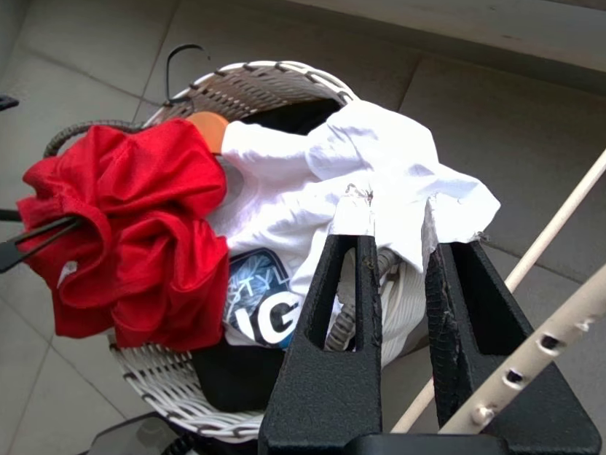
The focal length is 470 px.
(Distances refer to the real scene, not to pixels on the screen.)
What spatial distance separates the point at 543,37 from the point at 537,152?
157 mm

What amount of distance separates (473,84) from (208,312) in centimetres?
49.9

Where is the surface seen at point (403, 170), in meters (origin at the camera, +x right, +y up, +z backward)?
(0.067, 0.038, -0.308)

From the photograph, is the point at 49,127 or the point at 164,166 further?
the point at 49,127

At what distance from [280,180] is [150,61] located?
2.683 feet

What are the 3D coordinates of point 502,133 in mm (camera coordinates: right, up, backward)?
(282, 134, -640)

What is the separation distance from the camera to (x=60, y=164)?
44.8 centimetres

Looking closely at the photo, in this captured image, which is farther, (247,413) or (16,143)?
(16,143)

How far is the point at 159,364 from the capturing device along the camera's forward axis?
53.4cm

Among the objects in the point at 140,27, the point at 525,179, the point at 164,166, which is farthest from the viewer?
the point at 140,27

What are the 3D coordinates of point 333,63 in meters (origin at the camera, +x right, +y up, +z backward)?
(0.053, 0.280, -0.807)

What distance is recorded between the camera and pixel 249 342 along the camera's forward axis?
0.429 m

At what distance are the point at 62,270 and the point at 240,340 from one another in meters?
0.161

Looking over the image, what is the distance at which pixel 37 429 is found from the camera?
116.4 cm

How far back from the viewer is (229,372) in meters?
0.448

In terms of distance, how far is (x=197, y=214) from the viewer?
44.5 cm

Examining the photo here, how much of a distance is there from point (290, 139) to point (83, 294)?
0.718 feet

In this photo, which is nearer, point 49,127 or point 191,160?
point 191,160

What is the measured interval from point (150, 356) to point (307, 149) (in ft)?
1.027

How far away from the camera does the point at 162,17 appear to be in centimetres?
107.9

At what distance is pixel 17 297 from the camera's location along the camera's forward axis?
127.1 centimetres

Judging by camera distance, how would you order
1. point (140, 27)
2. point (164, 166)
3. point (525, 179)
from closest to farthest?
point (164, 166) → point (525, 179) → point (140, 27)

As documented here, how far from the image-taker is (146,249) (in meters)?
0.416
